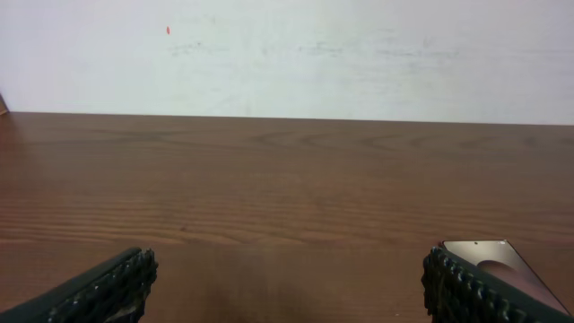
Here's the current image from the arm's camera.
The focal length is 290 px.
how far ahead along the gripper direction is the phone at (493, 255)
Options: 7.4 centimeters | 78.2 centimeters | 35.6 centimeters | 16.2 centimeters
-> 16.2 centimeters
Gripper needs to go left or right to reach the phone at (493, 255)?
Options: left | right
-> right
